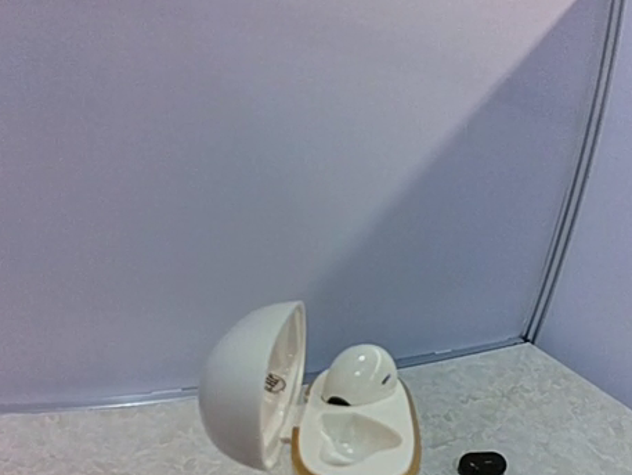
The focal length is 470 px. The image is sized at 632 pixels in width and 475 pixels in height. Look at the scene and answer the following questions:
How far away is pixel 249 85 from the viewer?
0.546m

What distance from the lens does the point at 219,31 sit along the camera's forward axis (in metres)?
0.506

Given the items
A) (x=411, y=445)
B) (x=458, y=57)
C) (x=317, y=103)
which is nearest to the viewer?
(x=411, y=445)

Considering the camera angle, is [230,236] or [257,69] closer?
[257,69]

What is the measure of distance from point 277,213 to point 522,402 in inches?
20.24

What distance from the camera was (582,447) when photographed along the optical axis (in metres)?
0.598

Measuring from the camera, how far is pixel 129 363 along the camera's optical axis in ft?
1.924

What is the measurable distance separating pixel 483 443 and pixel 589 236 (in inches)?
21.79

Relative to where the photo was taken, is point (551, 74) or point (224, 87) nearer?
point (224, 87)

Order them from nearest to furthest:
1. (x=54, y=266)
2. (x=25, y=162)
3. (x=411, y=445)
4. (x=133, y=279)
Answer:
(x=411, y=445) → (x=25, y=162) → (x=54, y=266) → (x=133, y=279)

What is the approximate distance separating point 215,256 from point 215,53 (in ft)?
0.830

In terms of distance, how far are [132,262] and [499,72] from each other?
25.02 inches

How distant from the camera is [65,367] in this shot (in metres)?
0.545

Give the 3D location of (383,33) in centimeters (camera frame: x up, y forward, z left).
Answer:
(28.0, 60.2, -8.9)

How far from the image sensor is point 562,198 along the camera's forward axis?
3.010 ft

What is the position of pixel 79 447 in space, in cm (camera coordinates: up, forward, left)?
(-23.9, 46.5, 28.0)

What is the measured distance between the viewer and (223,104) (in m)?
0.540

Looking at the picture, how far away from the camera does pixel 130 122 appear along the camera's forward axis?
19.53 inches

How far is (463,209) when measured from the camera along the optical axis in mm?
779

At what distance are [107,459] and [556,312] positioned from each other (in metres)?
0.937

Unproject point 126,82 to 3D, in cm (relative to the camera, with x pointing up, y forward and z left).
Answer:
(17.4, 48.0, 21.2)

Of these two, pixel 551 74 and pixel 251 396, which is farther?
pixel 551 74

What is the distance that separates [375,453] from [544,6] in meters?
0.887
